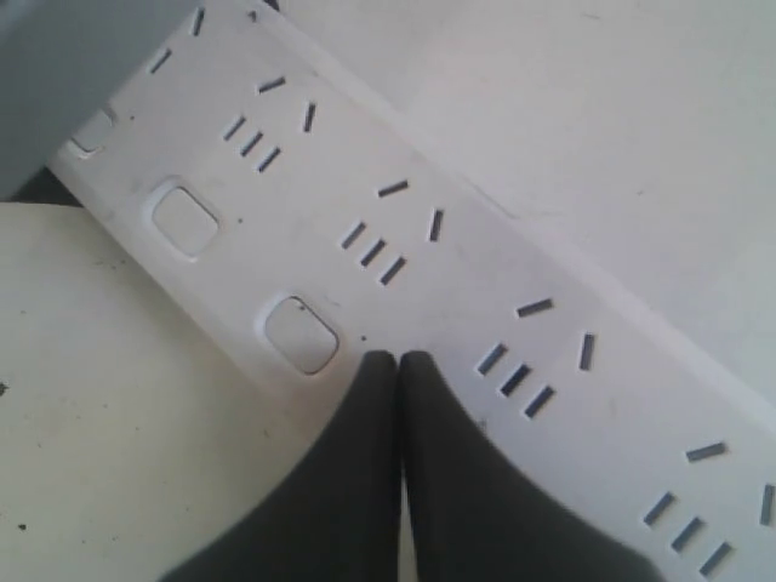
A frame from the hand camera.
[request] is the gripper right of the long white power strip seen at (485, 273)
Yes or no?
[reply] no
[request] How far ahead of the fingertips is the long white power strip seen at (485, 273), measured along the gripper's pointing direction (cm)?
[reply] 2.0
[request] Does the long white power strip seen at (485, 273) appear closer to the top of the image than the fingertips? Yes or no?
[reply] yes
